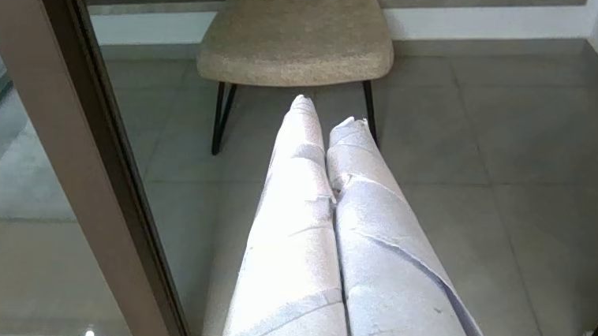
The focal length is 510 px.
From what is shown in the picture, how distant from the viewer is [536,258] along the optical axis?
4.732 ft

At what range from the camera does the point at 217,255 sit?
1504 mm

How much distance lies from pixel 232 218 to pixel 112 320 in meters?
0.599

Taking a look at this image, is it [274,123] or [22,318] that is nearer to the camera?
[22,318]

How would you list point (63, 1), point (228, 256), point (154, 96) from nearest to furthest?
point (63, 1) < point (228, 256) < point (154, 96)

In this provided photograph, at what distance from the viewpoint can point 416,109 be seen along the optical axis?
191.8 centimetres

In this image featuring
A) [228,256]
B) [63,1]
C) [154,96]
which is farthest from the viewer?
[154,96]

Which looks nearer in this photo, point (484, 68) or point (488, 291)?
point (488, 291)

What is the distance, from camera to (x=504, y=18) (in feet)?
6.807

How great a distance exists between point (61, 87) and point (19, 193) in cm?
28.2

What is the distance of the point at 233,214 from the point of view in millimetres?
1611

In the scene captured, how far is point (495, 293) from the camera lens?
4.509 feet

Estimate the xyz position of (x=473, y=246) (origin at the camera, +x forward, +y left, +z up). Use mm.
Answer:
(1484, -503, -228)

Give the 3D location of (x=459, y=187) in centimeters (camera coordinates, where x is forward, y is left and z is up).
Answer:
(164.4, -51.1, -6.4)

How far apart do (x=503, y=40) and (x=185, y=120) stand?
132.7 centimetres

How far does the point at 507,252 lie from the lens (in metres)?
1.461

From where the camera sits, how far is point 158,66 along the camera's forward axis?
2.197 meters

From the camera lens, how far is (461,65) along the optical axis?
2.077 m

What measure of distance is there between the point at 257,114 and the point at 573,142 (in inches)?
43.58

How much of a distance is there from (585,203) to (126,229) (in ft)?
4.504

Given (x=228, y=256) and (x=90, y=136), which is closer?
(x=90, y=136)

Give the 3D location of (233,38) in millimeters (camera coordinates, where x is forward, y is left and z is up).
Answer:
(1639, 207, 412)

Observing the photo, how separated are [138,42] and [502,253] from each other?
1676 millimetres
